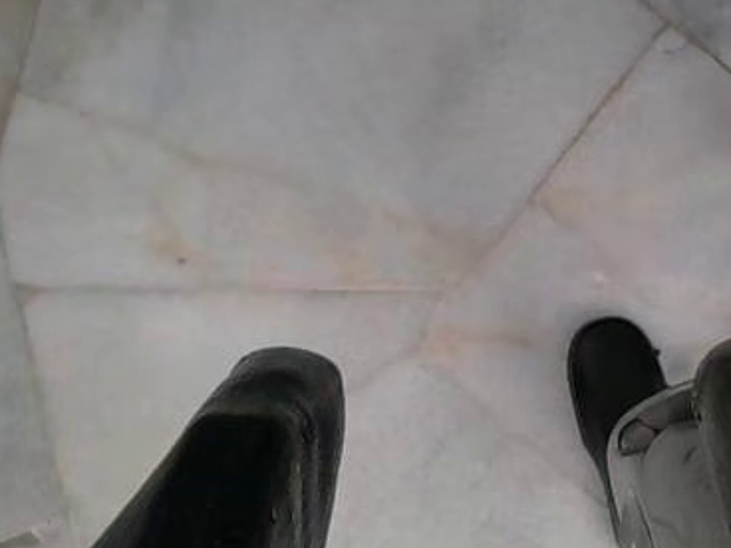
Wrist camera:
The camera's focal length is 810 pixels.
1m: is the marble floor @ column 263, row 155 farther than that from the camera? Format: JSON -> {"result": false}
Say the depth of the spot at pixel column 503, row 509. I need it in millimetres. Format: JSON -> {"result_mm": 624}
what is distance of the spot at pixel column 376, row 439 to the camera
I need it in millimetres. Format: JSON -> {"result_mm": 643}
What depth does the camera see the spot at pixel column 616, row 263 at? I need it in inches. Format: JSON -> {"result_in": 24.1}
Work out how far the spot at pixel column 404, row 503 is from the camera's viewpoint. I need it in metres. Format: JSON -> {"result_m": 0.638}
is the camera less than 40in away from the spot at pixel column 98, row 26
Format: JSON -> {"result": true}
